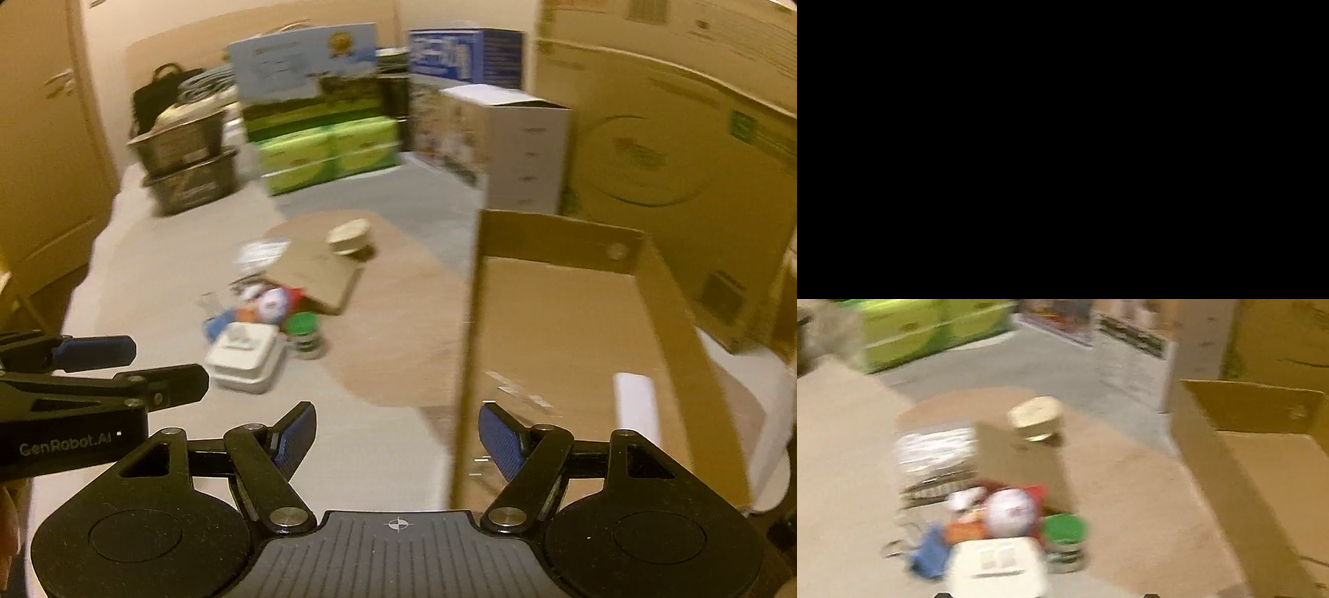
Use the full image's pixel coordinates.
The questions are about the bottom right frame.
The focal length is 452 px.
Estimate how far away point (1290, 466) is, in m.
0.455
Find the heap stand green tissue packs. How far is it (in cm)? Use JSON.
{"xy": [934, 319], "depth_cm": 57.8}
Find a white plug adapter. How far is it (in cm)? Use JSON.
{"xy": [1002, 587], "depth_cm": 27.7}
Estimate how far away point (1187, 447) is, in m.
0.435
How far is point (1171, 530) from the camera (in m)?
0.369
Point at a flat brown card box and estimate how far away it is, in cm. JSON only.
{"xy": [1024, 467], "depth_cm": 37.9}
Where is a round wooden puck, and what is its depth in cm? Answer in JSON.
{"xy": [1035, 418], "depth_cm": 42.7}
